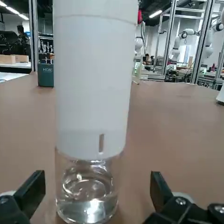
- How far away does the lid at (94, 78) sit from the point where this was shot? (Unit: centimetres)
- 12.1 cm
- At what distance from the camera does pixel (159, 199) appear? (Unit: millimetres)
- 113 mm
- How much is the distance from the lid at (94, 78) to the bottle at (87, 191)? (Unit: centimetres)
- 9.3 cm
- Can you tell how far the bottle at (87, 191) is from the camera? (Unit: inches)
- 5.9 in
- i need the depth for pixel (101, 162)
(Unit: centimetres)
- 14.1 cm
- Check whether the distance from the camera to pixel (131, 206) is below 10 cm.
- no
